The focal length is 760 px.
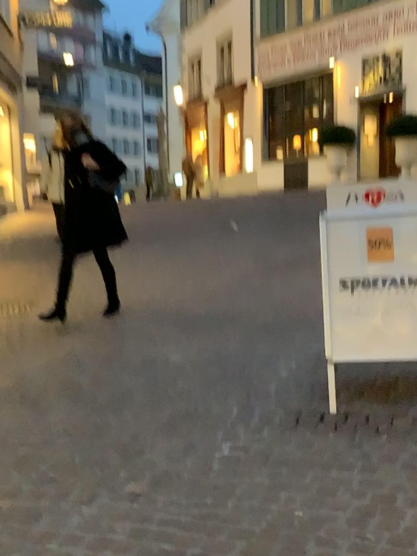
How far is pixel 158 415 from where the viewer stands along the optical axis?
3761 millimetres

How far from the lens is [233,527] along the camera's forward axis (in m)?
2.58

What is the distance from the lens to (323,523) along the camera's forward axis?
2550 millimetres

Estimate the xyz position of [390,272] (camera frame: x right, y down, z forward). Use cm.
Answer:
(88, -3, 369)

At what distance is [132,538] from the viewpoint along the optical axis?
256cm

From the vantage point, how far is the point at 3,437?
364 cm

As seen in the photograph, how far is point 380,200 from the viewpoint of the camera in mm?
3738

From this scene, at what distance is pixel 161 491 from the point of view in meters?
2.92

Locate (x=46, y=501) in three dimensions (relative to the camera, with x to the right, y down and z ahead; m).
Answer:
(-0.62, 0.86, 2.90)

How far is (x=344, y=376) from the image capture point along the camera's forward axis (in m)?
3.89

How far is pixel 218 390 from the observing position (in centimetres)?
407
